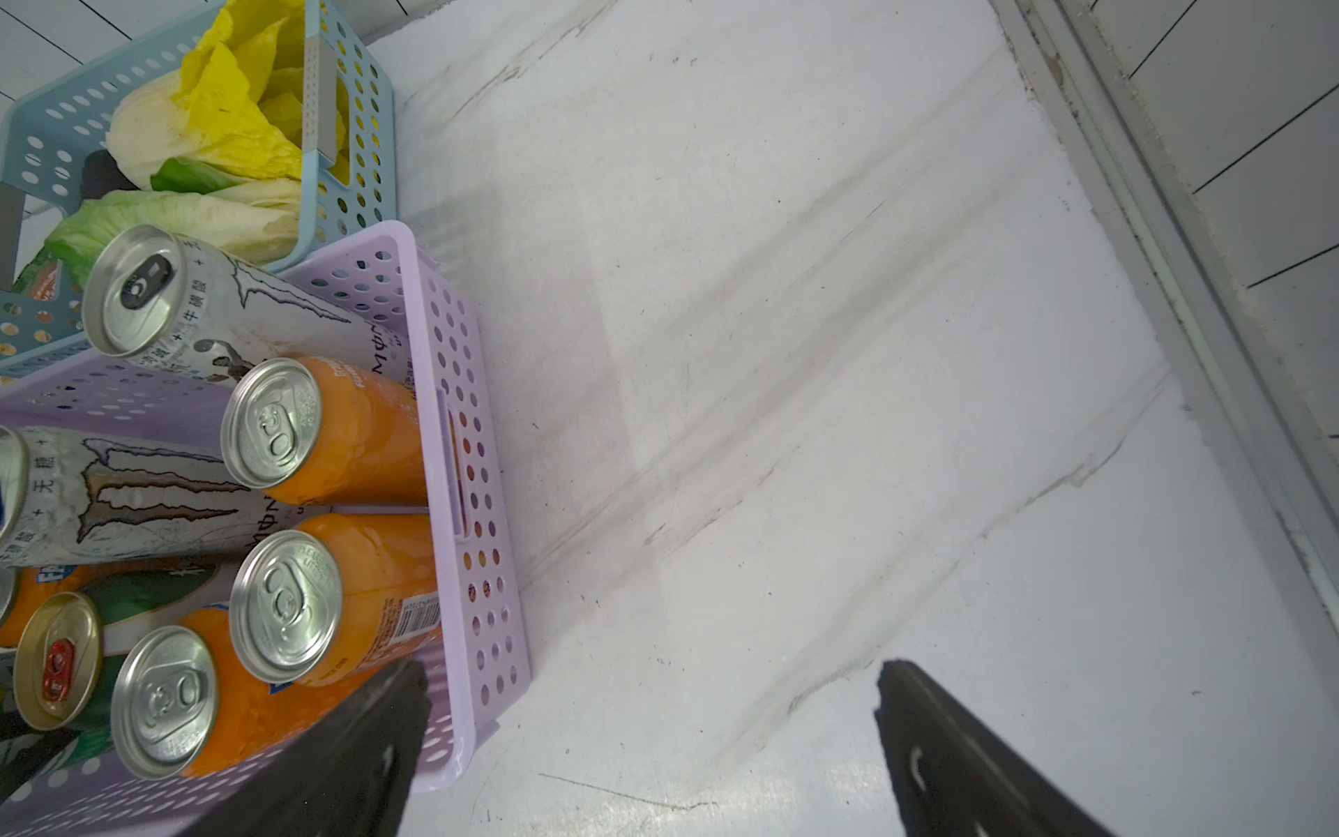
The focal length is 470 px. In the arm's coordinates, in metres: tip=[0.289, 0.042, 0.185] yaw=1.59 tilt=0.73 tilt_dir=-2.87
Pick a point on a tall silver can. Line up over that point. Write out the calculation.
Tall silver can: at (188, 312)
Where the gripper would land: (723, 595)
Gap right in the picture: about -0.202 m
Gap up in the picture: about 0.110 m
Picture right, in the arm's axes = (cos(yaw), sin(yaw)) = (cos(1.59), sin(1.59)) = (-0.019, 1.000)
Picture up, in the arm's axes = (-sin(yaw), cos(yaw)) = (-1.000, -0.019)
Move = gap right * picture right + gap up * picture up = -0.202 * (-0.019, 1.000) + 0.110 * (-1.000, -0.019) = (-0.106, -0.204) m
New position = tip + move = (0.289, 0.042) + (-0.106, -0.204) = (0.183, -0.162) m
Distance to move = sqrt((-0.106)^2 + (-0.204)^2) = 0.230 m
Lined up before moving (within 0.02 m)? 0.230 >= 0.02, so no
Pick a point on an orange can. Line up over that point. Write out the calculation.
Orange can: at (323, 440)
Where the gripper would land: (723, 595)
Gap right in the picture: about -0.158 m
Gap up in the picture: about 0.064 m
Picture right, in the arm's axes = (cos(yaw), sin(yaw)) = (cos(1.59), sin(1.59)) = (-0.019, 1.000)
Picture up, in the arm's axes = (-sin(yaw), cos(yaw)) = (-1.000, -0.019)
Move = gap right * picture right + gap up * picture up = -0.158 * (-0.019, 1.000) + 0.064 * (-1.000, -0.019) = (-0.061, -0.159) m
New position = tip + move = (0.289, 0.042) + (-0.061, -0.159) = (0.228, -0.117) m
Distance to move = sqrt((-0.061)^2 + (-0.159)^2) = 0.170 m
Lined up before moving (within 0.02 m)? 0.170 >= 0.02, so no
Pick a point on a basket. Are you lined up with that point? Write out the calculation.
Basket: at (374, 274)
Where the gripper would land: (723, 595)
Gap right in the picture: about -0.194 m
Gap up in the picture: about 0.168 m
Picture right, in the arm's axes = (cos(yaw), sin(yaw)) = (cos(1.59), sin(1.59)) = (-0.019, 1.000)
Picture up, in the arm's axes = (-sin(yaw), cos(yaw)) = (-1.000, -0.019)
Move = gap right * picture right + gap up * picture up = -0.194 * (-0.019, 1.000) + 0.168 * (-1.000, -0.019) = (-0.164, -0.197) m
New position = tip + move = (0.289, 0.042) + (-0.164, -0.197) = (0.125, -0.155) m
Distance to move = sqrt((-0.164)^2 + (-0.197)^2) = 0.256 m
Lined up (within 0.02 m)? 0.256 >= 0.02, so no
